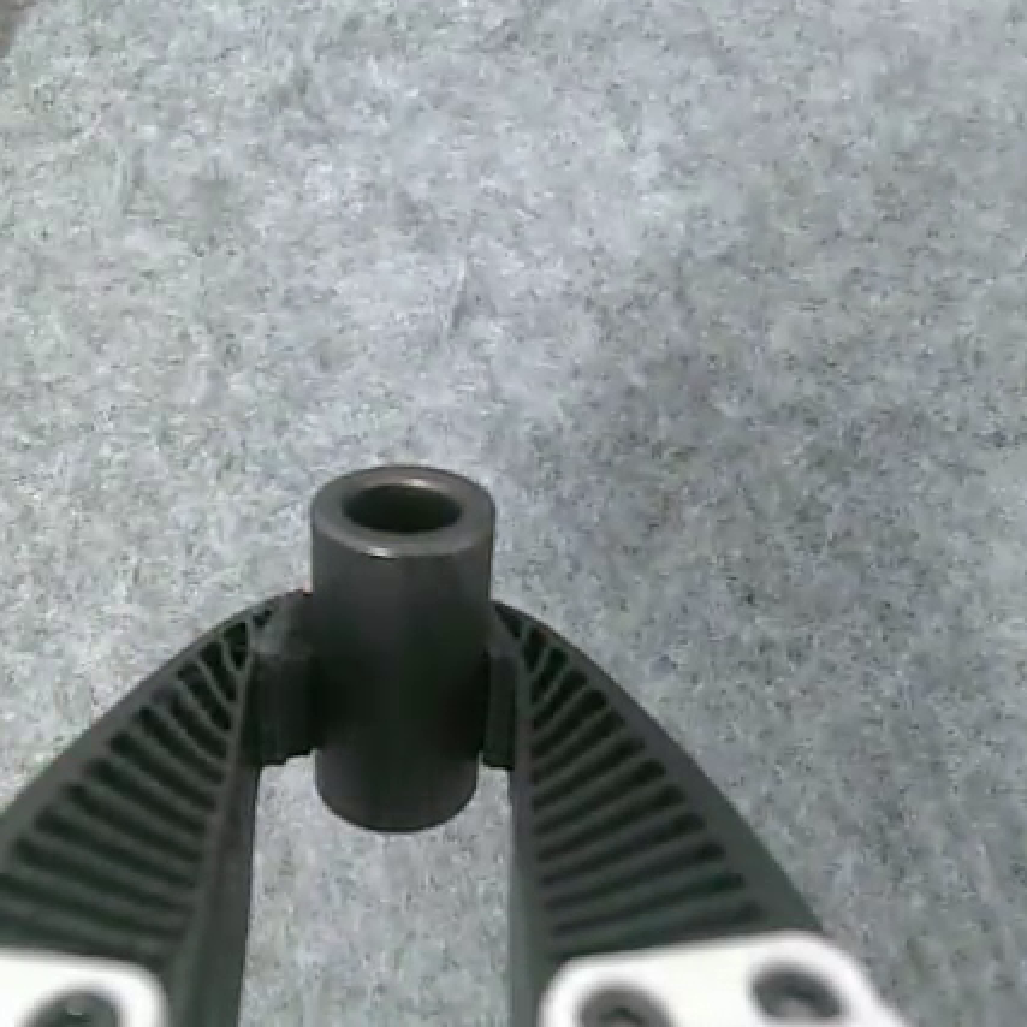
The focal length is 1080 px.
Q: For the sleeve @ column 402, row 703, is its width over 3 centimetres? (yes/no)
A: no
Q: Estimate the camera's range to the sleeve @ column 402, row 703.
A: 4.6 inches
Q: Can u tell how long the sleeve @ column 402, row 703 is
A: 1.6 inches
